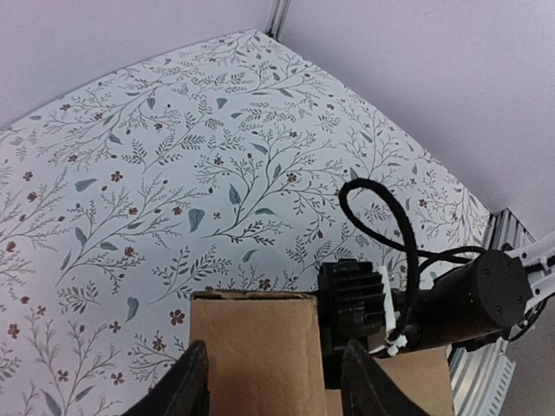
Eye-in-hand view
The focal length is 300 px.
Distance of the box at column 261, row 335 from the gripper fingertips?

Roughly 0.033 m.

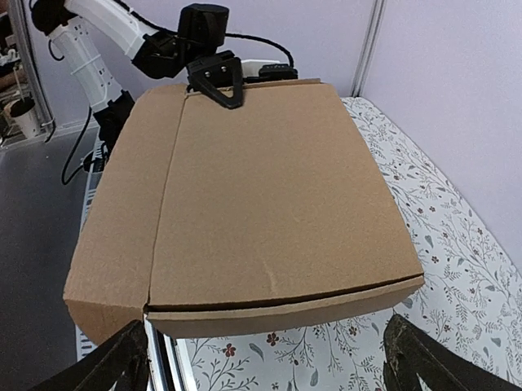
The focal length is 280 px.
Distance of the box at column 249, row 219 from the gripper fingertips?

Roughly 0.107 m.

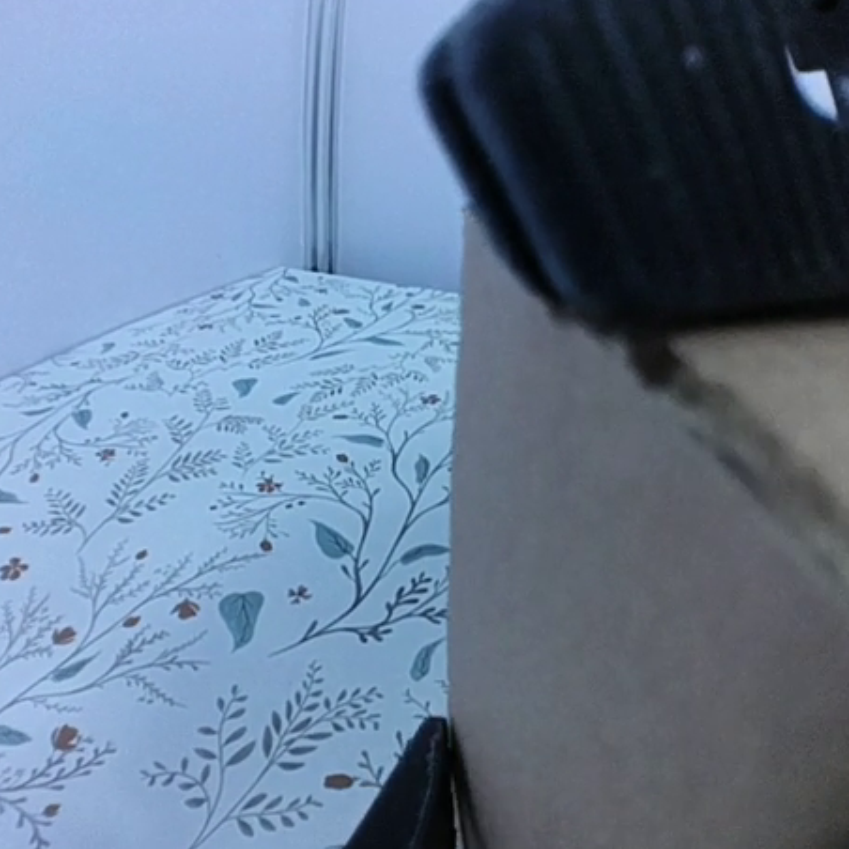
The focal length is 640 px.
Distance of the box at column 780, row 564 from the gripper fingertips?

Roughly 0.071 m.

